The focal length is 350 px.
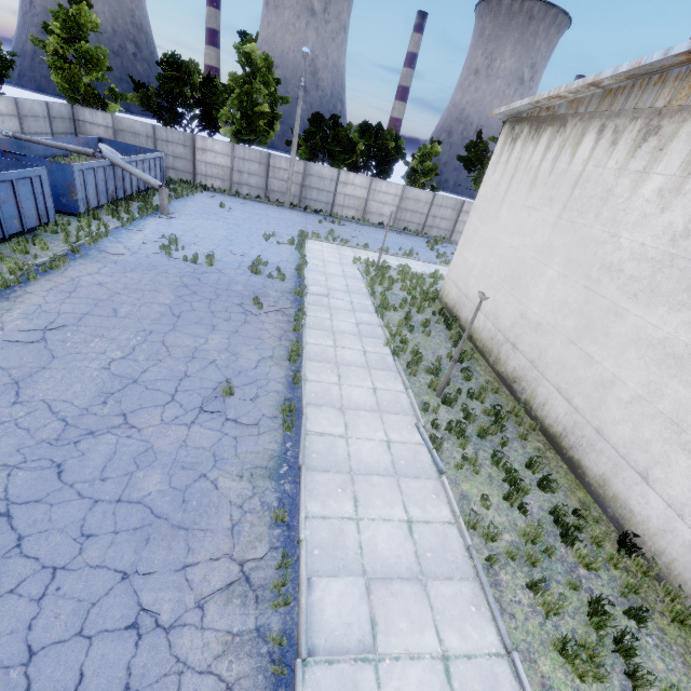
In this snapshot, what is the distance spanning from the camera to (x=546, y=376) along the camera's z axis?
9961 millimetres

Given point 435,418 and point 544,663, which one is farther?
point 435,418

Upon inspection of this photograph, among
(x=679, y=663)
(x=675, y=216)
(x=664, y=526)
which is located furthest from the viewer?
(x=675, y=216)

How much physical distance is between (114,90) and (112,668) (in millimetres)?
36438

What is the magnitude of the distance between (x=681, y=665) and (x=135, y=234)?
2111cm

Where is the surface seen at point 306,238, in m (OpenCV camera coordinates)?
(-2.44, -6.66, 21.42)

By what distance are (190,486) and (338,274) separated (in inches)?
521

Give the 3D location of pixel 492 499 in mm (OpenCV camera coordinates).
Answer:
(3173, 3312, 7438)

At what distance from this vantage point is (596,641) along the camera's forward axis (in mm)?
5457

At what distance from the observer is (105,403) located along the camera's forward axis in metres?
7.32

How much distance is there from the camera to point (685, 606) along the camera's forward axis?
596cm

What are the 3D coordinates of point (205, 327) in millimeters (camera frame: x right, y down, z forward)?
(-4325, -551, 10688)

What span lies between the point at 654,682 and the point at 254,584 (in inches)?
227

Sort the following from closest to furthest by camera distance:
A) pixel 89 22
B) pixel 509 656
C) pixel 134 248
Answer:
pixel 509 656, pixel 134 248, pixel 89 22

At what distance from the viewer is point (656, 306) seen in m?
7.30

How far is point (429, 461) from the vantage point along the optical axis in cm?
796

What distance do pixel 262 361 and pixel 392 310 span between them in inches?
284

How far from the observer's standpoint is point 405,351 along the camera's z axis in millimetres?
12047

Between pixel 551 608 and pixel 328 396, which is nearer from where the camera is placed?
pixel 551 608

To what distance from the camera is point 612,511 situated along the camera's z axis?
299 inches

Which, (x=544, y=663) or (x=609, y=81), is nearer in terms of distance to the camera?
(x=544, y=663)

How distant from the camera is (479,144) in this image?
3238 cm

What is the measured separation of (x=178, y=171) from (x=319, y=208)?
11700 mm
